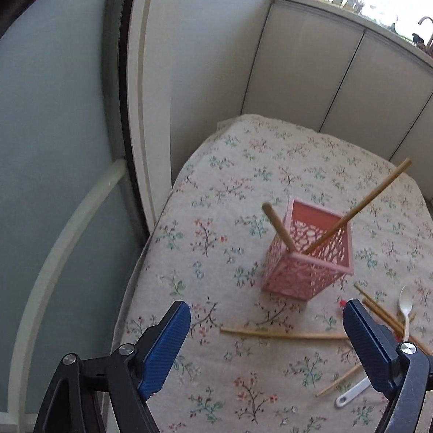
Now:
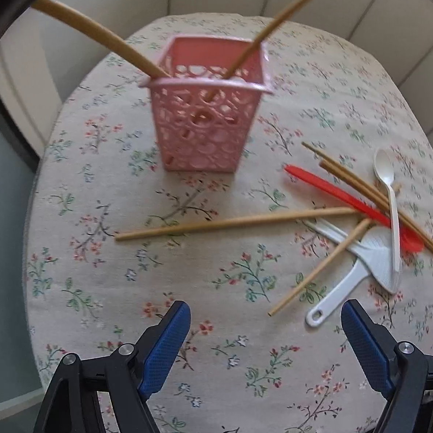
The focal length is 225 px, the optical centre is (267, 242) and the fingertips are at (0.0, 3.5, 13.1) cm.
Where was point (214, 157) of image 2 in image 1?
[299, 291]
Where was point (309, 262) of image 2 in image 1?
[344, 366]
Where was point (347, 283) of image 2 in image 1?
[365, 382]
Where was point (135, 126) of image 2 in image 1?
[238, 243]
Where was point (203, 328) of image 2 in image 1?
[271, 398]
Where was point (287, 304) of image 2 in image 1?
[326, 391]
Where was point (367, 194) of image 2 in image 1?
[389, 323]
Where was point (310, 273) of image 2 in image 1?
[343, 374]
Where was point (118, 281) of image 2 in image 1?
[217, 358]
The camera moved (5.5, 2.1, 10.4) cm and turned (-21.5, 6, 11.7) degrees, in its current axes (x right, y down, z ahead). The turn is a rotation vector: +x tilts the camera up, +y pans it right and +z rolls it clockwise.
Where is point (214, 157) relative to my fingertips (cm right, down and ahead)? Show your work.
Same point in image 1: (299, 291)
Lens distortion: too large to triangulate
Depth by eye ~ 17.1 cm
Right of the camera ~ -4.4 cm
Down from the camera ~ -7.0 cm
From the fingertips = (right, down, depth) - fingertips = (-4.4, -7.0, 17.1) - (0.0, 3.5, 13.1) = (-4.4, -10.5, 4.0) cm
Between the fingers? no
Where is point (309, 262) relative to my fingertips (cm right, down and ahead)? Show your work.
Same point in image 1: (344, 366)
Lens distortion: too large to triangulate
Depth by eye ~ 19.5 cm
Right of the camera = (x - centre x) * depth / focal length = (309 - 267) * 19.5 / 225 = 3.6 cm
Down from the camera = (y - centre y) * depth / focal length = (262 - 242) * 19.5 / 225 = 1.7 cm
From the fingertips = (right, down, depth) - fingertips = (3.6, 1.7, 19.5) - (0.0, 3.5, 13.1) = (3.6, -1.8, 6.4) cm
Between the fingers? no
